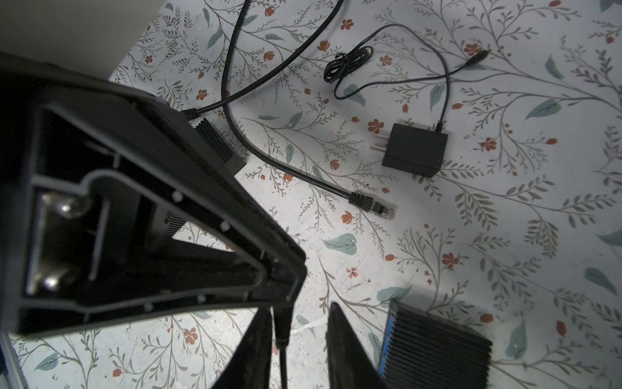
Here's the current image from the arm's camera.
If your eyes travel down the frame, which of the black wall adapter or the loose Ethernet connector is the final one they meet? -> the loose Ethernet connector
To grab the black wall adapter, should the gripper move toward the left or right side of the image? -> right
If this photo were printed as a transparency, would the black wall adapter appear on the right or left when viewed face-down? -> left
